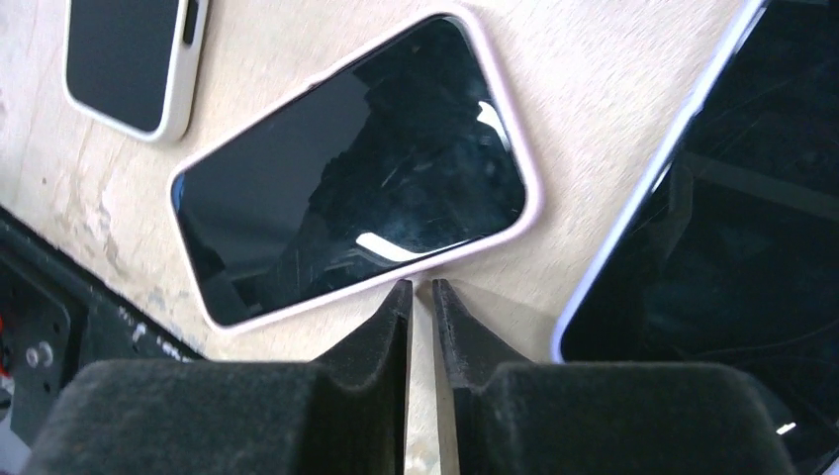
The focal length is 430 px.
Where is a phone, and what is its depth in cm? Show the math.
Pixel: (374, 182)
Endpoints: (313, 79), (384, 281)
Size in pixels = √((384 − 313)² + (281 − 79)²) = 214 px
True size ≈ 7.7 cm
Distance = focal length × true size / size in pixels = 430 × 7.7 / 214 = 15.5 cm
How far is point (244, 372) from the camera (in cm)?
3.5
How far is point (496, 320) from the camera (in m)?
0.146
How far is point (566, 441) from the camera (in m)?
0.031
